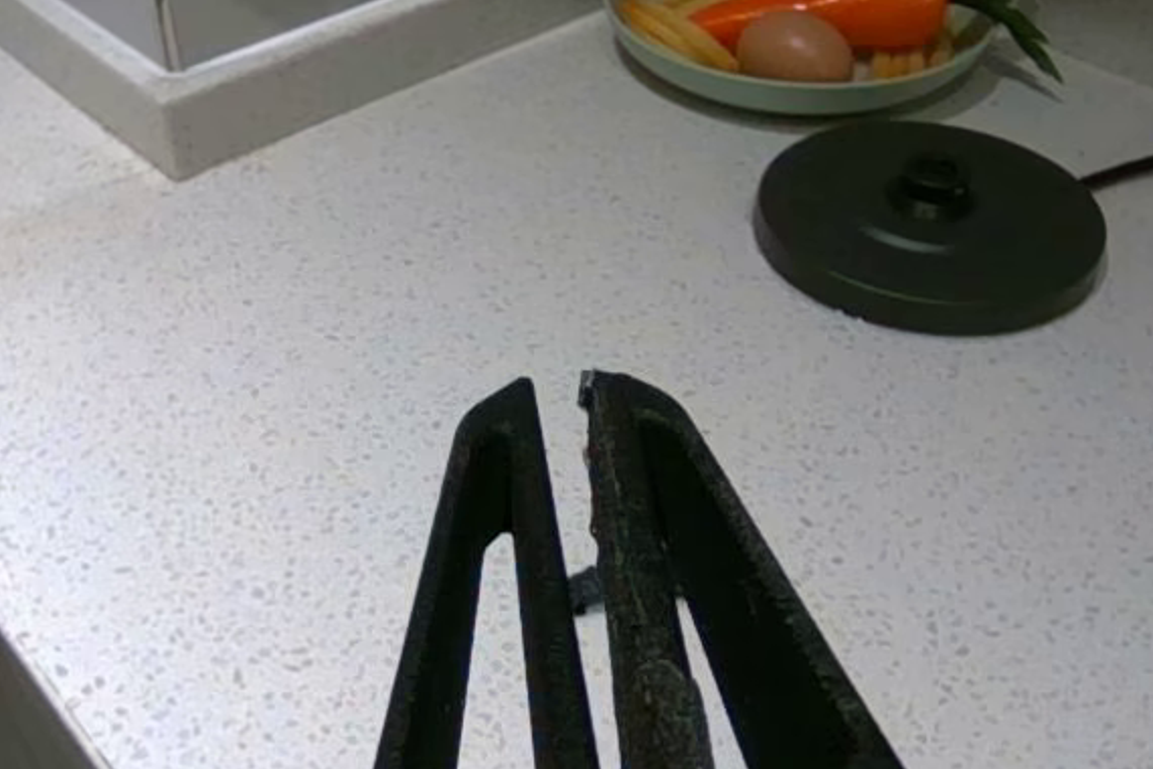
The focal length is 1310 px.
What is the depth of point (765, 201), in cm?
55.7
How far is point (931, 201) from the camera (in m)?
0.537
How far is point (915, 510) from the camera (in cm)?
44.1
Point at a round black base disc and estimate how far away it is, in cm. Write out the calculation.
Position in the image: (927, 223)
Endpoints: (753, 209), (1105, 248)
Apparent size = sqrt((1105 - 753)^2 + (248 - 209)^2) = 354 px
Real size: about 14.0 cm
Depth = focal length * real size / apparent size = 1310 * 14.0 / 354 = 51.8 cm
